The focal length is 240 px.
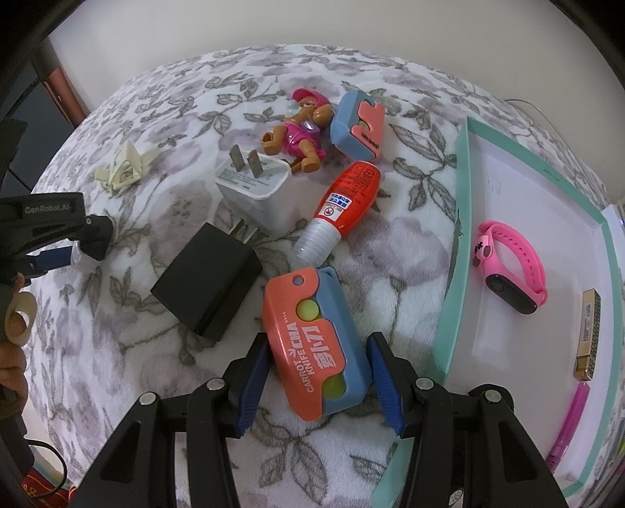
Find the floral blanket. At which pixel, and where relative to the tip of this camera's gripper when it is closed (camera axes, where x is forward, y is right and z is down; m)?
[117,352], offset (-0.007, -0.144, 0.019)

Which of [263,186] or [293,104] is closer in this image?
[263,186]

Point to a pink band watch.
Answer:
(512,266)

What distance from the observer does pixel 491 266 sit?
0.11 meters

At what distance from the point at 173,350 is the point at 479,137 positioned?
295 mm

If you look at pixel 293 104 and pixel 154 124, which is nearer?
pixel 293 104

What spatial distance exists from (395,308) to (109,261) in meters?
0.22

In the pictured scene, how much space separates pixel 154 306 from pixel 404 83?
0.34 meters

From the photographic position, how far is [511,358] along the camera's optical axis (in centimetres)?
10.9

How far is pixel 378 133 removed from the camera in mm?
154

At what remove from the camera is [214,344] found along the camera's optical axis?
0.12 m

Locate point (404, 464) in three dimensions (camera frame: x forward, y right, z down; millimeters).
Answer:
(80, 40, 87)

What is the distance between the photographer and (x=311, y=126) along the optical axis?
0.14 m

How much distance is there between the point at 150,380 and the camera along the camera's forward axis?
0.12 meters

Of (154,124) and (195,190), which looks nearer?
(195,190)

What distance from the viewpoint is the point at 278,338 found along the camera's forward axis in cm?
10.3

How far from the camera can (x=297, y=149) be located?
14.9 centimetres

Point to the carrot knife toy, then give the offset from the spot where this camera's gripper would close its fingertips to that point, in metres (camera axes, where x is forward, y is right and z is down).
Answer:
(315, 346), offset (-0.028, -0.002, -0.006)

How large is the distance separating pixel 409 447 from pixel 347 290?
90mm

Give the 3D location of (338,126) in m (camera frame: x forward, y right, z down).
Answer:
(0.141, 0.014, -0.102)
